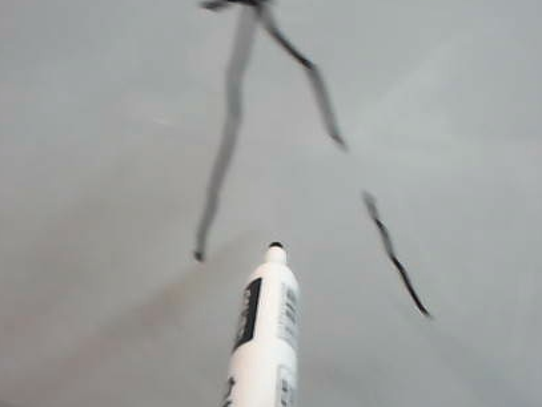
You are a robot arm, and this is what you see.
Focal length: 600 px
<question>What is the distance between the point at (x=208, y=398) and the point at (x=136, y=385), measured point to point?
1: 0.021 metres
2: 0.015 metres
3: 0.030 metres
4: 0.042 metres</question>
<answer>4: 0.042 metres</answer>
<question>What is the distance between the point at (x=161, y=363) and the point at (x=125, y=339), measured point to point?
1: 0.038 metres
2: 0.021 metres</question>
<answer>2: 0.021 metres</answer>
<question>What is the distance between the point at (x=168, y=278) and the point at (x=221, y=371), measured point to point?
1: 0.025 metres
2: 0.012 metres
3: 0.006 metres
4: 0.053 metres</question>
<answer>4: 0.053 metres</answer>
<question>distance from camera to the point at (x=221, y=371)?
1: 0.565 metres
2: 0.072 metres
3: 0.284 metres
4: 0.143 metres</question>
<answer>3: 0.284 metres</answer>
